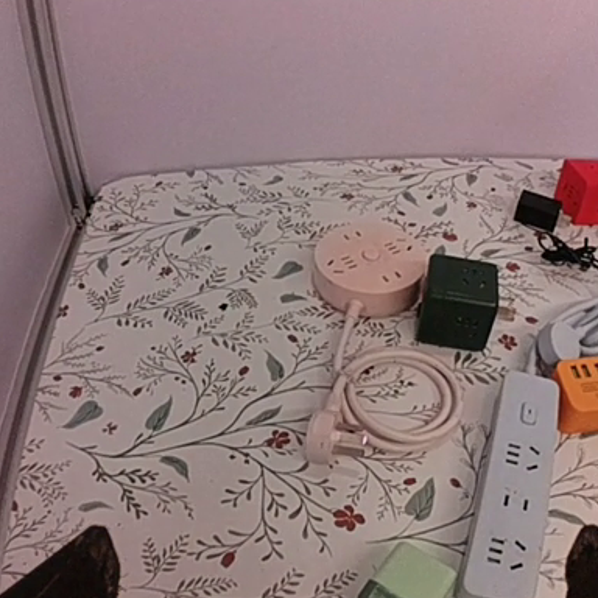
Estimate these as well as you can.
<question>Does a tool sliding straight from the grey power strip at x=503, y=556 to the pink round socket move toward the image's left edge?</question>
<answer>Yes.</answer>
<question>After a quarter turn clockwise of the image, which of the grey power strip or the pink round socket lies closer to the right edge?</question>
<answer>The pink round socket.</answer>
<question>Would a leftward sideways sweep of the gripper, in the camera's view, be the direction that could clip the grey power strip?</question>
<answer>No.</answer>
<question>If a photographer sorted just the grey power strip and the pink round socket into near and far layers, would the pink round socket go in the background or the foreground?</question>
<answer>The background.</answer>
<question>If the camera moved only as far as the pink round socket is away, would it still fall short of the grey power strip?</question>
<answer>No.</answer>
